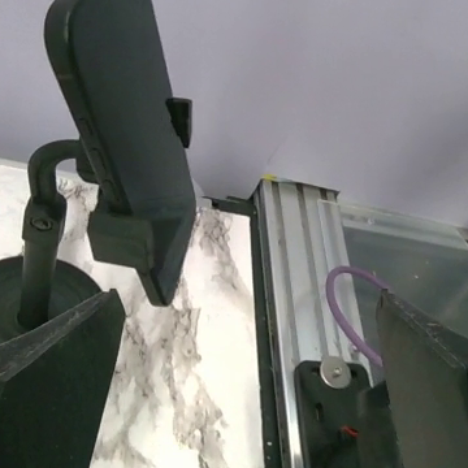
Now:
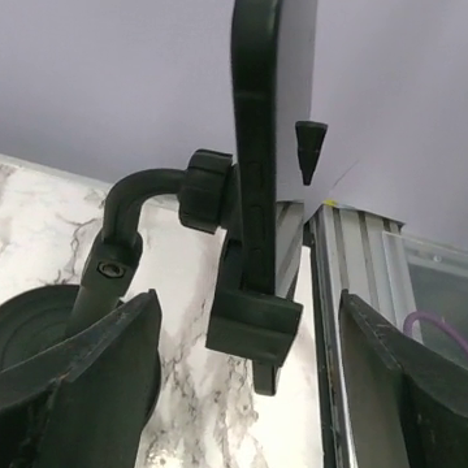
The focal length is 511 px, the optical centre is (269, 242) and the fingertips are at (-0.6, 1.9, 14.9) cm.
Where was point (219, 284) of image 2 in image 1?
[96, 212]
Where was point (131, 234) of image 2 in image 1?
[53, 194]
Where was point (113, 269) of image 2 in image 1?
[43, 223]
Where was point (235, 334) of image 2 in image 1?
[112, 246]
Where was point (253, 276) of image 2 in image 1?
[112, 201]
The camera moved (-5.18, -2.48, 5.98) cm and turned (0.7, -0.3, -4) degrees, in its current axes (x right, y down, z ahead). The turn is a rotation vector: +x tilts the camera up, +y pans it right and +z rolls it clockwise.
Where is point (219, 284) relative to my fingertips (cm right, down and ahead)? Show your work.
Same point in image 1: (96, 212)
Lens distortion: small
Corrected for the turn = (96, 212) rotated by (-0.7, 0.3, 4) degrees = (101, 206)
Parallax in x = 101 - 219 = -118 px
Pixels from centre = 101 - 269 = -168 px
Depth = (focal length * move right - pixels from centre * move ahead) / parallax = (511 * (-5.18) - (-168) * 5.98) / (-118) = (-2646.98 - (-1004.64)) / (-118) = -1642.34 / (-118) = 13.9 cm
Right of the camera = (x - centre x) * depth / focal length = (219 - 269) * 13.9 / 511 = -1.4 cm
Down from the camera = (y - centre y) * depth / focal length = (284 - 242) * 13.9 / 511 = 1.1 cm
Offset = (right, down, depth) - fingertips = (-1.4, 1.1, 13.9) - (-0.6, 1.9, 14.9) = (-0.8, -0.8, -1.0) cm
Between the fingers? maybe
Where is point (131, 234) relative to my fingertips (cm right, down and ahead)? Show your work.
Same point in image 1: (53, 194)
Lens distortion: small
Corrected for the turn = (53, 194) rotated by (-0.7, 0.3, 4) degrees = (60, 186)
Parallax in x = 60 - 131 = -71 px
Pixels from centre = 60 - 269 = -209 px
Depth = (focal length * move right - pixels from centre * move ahead) / parallax = (511 * (-5.18) - (-209) * 5.98) / (-71) = (-2646.98 - (-1249.82)) / (-71) = -1397.16 / (-71) = 19.7 cm
Right of the camera = (x - centre x) * depth / focal length = (131 - 269) * 19.7 / 511 = -5.3 cm
Down from the camera = (y - centre y) * depth / focal length = (234 - 242) * 19.7 / 511 = -0.3 cm
Offset = (right, down, depth) - fingertips = (-5.3, -0.3, 19.7) - (-0.6, 1.9, 14.9) = (-4.7, -2.2, 4.8) cm
Between the fingers? no
